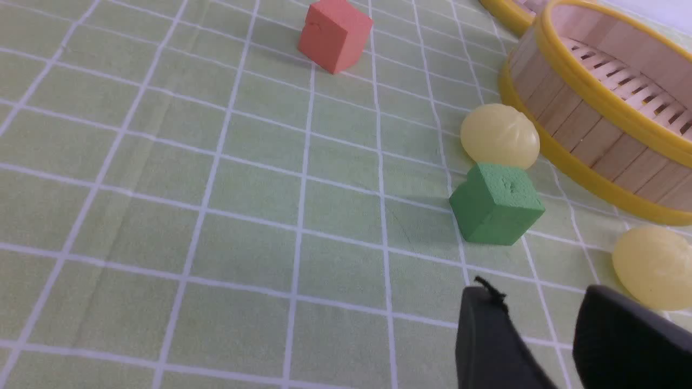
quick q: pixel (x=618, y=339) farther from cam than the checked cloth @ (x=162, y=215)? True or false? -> false
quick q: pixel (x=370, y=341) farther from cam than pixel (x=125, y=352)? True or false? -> true
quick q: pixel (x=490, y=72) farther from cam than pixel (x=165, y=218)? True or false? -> true
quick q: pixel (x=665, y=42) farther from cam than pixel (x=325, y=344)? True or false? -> true
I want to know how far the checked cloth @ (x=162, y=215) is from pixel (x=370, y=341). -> 11 centimeters
